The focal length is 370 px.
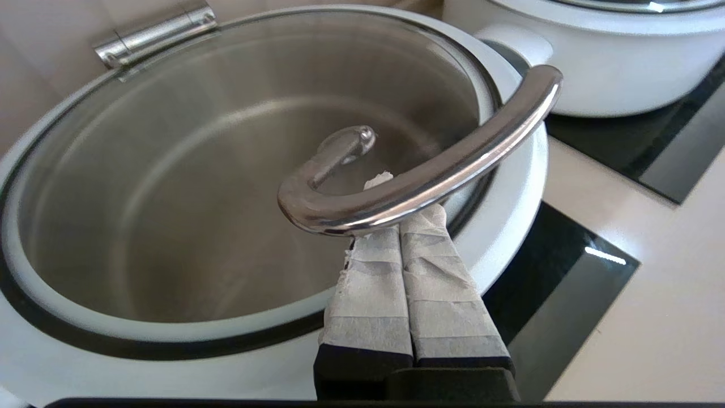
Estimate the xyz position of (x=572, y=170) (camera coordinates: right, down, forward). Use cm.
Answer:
(22.9, -4.2, 40.3)

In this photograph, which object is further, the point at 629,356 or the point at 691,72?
the point at 691,72

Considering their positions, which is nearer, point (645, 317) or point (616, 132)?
point (645, 317)

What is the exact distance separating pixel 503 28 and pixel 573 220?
0.205 metres

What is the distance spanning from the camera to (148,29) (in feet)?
1.168

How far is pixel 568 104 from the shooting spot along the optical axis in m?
0.406

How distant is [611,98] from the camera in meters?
0.391

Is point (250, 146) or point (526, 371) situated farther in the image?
point (250, 146)

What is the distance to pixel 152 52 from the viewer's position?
1.137 ft

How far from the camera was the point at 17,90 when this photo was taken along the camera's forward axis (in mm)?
325

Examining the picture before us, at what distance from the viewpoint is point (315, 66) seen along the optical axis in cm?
35.6

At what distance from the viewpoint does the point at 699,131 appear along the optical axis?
1.390 feet

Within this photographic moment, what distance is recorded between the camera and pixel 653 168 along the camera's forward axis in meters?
0.396

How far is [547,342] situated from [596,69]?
0.885 ft

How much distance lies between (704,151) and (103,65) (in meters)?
0.645

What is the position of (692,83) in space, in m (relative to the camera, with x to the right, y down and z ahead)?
(0.373, -0.142, 0.414)

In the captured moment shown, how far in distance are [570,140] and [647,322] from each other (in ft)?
0.680
